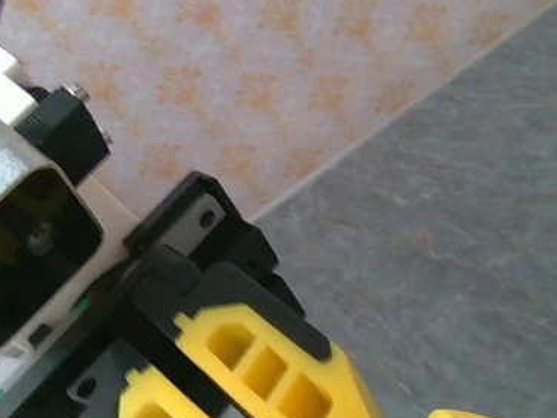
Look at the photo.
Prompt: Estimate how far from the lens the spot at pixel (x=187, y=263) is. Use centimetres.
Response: 16.1 centimetres

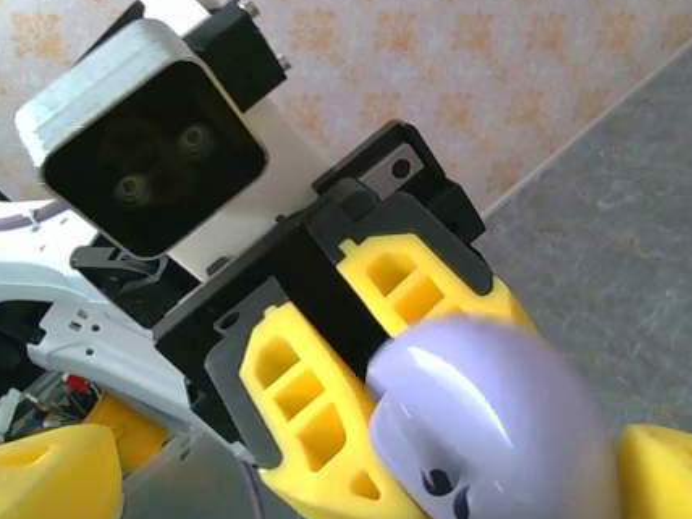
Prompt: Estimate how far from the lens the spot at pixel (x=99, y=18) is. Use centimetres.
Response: 63.4 centimetres

